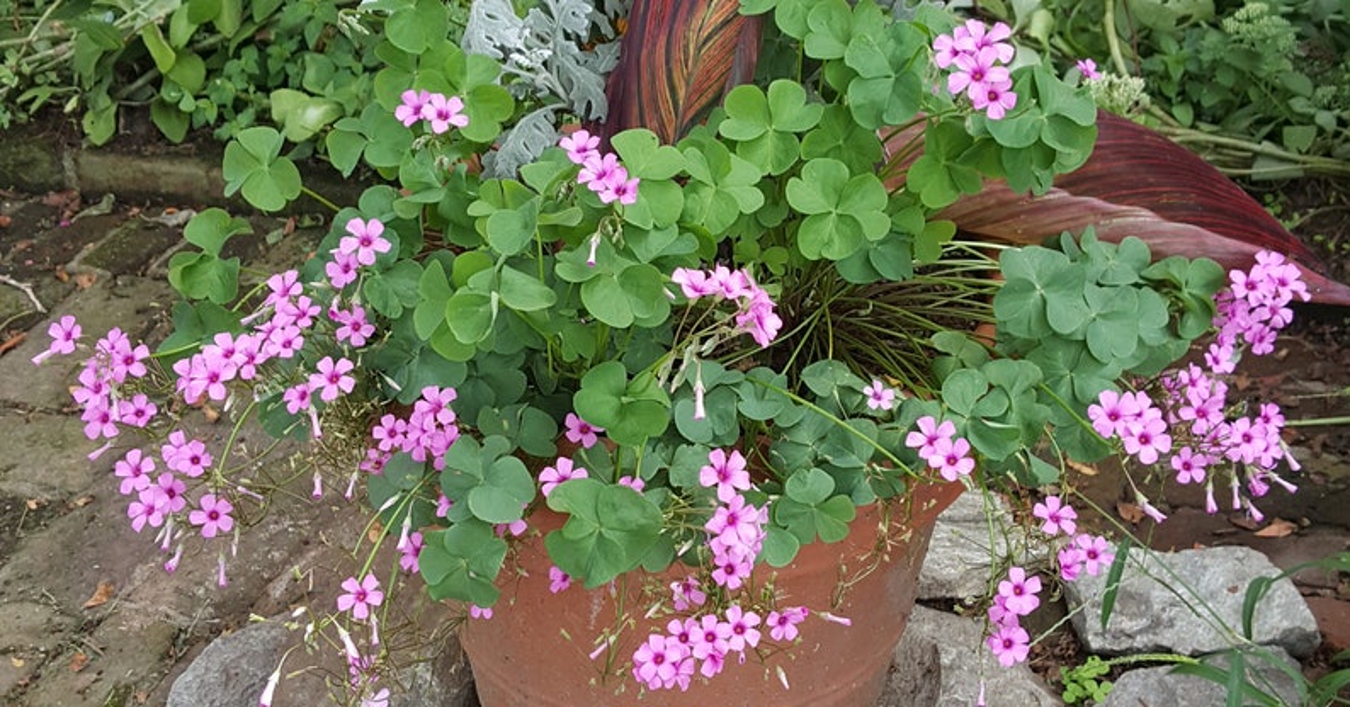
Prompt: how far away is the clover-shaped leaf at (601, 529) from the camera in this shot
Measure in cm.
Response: 79.2 cm

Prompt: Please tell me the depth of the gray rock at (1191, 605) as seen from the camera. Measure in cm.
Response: 109.4 cm

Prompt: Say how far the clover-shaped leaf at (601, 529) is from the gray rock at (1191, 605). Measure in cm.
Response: 42.1 cm

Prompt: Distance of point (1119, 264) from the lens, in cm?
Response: 87.6 cm

